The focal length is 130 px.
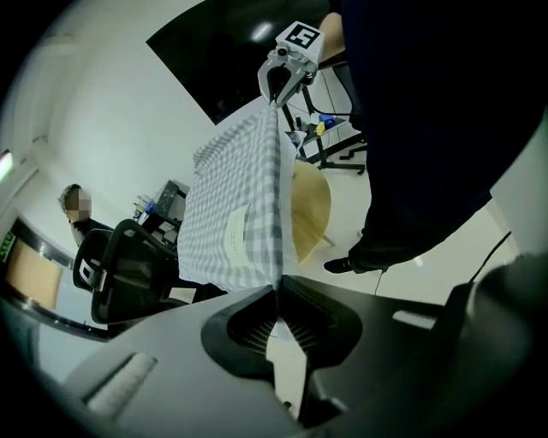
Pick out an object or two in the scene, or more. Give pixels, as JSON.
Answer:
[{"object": "cloth", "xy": [231, 210]}]

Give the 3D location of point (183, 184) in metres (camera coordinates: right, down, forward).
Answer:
(-1.071, -0.365, 1.296)

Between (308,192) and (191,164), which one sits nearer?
(308,192)

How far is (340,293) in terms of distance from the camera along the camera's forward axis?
69 millimetres

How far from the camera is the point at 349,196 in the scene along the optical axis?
1121mm

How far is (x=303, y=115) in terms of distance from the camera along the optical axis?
3.258ft

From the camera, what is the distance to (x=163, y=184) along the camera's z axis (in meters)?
1.202

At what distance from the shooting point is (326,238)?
1.026m

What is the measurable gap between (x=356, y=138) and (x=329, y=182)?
2.691 feet

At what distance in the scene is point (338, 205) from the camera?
112.8 cm

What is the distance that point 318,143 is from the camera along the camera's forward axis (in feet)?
3.701

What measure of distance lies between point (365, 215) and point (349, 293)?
116.1 centimetres

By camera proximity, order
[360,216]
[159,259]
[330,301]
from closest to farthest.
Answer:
[330,301], [159,259], [360,216]

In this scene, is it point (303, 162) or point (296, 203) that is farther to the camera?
point (303, 162)

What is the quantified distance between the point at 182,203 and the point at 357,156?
7.229 ft

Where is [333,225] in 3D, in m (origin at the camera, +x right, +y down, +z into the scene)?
(0.496, 0.084, 1.061)

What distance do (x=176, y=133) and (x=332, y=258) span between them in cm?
173.7

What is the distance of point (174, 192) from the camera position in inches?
46.84
